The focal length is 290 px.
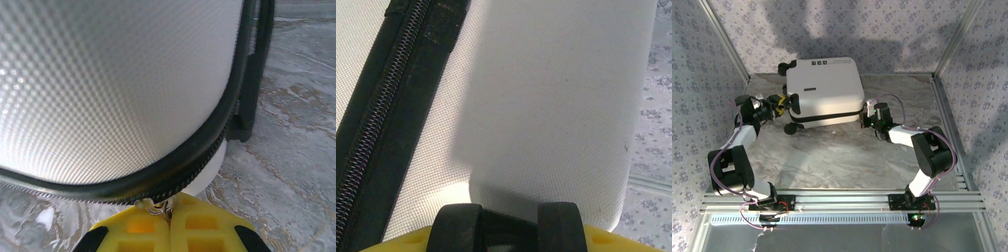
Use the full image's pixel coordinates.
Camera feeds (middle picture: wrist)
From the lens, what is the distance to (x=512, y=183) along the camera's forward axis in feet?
0.391

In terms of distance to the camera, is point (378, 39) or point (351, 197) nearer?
point (351, 197)

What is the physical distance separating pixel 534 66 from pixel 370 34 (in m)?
0.086

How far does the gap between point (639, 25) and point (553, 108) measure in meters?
0.063

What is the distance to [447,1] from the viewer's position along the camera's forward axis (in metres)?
0.144

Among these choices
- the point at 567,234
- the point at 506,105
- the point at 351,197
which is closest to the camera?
the point at 567,234

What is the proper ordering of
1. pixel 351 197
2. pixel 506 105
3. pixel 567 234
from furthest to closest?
pixel 506 105 → pixel 351 197 → pixel 567 234

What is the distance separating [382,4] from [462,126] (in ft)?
0.270

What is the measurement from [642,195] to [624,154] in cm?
92.0

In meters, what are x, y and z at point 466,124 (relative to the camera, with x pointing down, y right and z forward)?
(-0.001, -0.017, 0.130)

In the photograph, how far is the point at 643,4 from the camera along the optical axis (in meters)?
0.149

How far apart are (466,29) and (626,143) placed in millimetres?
93

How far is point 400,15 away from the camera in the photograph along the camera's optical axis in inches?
5.29

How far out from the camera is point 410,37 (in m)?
0.133

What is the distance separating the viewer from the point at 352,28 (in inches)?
5.97

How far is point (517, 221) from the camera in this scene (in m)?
0.107

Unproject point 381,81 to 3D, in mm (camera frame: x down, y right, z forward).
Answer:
(-19, -53, 124)

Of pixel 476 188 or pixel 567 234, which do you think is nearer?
pixel 567 234

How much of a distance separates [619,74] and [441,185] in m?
0.095

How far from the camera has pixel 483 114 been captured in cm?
13.2

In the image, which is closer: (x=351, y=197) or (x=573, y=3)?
(x=351, y=197)

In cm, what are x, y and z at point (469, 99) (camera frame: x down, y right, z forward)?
(-1.2, -1.6, 13.4)

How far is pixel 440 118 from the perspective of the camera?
0.431 feet
